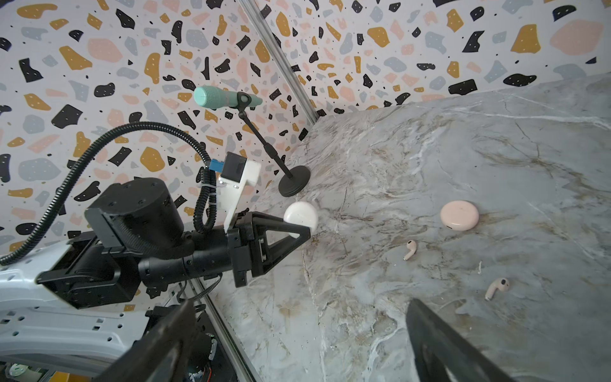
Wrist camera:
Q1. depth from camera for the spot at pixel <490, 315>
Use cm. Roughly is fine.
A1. Approximately 26 cm.

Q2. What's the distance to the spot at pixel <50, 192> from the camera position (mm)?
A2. Roughly 507 mm from the viewpoint.

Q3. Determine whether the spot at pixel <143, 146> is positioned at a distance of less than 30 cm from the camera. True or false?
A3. false

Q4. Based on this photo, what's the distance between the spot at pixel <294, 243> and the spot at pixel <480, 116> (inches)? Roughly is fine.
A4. It's about 18 in.

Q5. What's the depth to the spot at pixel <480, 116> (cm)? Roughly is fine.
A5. It's roughly 45 cm from the lens.

